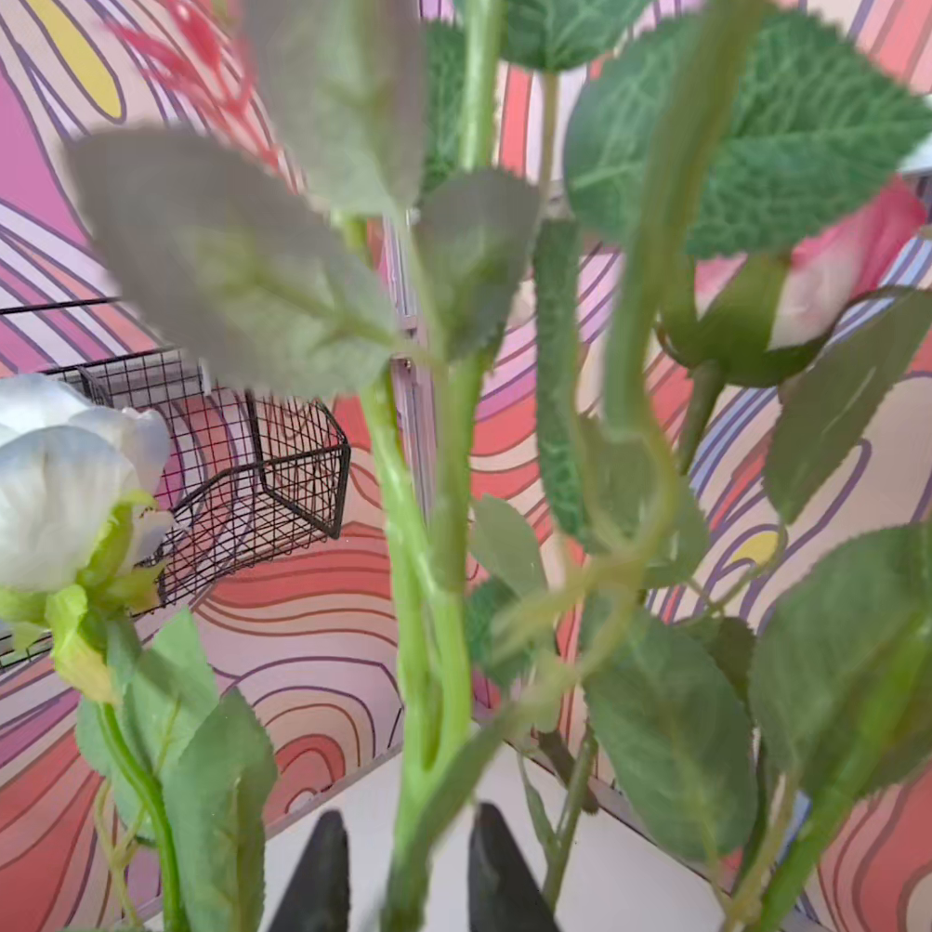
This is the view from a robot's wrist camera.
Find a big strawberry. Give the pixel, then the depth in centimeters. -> Big strawberry not found.
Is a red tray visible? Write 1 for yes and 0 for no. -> 0
